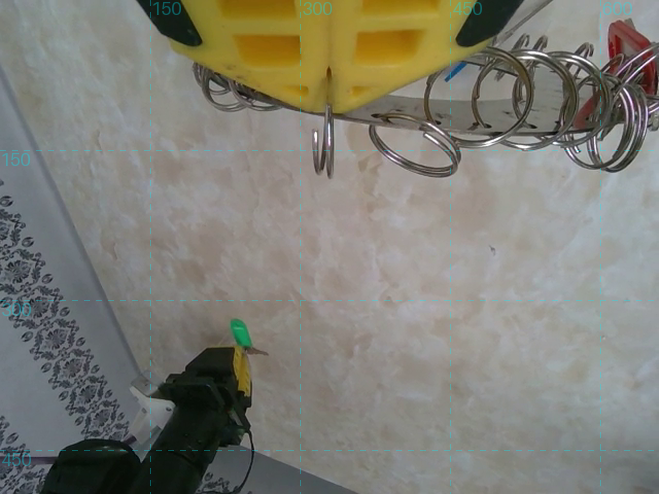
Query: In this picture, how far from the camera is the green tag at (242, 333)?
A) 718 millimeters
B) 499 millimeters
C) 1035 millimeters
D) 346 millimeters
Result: B
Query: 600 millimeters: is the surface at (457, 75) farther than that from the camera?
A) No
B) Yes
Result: A
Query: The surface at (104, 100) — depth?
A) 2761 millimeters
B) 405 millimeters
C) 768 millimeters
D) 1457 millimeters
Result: B
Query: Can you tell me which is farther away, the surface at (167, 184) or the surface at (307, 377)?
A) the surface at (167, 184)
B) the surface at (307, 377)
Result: B
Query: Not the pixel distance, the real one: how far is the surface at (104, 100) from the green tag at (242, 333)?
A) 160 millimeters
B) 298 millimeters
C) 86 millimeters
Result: B
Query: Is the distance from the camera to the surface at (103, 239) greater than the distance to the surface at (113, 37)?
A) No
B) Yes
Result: B
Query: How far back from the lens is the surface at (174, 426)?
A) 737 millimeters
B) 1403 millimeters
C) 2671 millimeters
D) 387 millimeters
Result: D
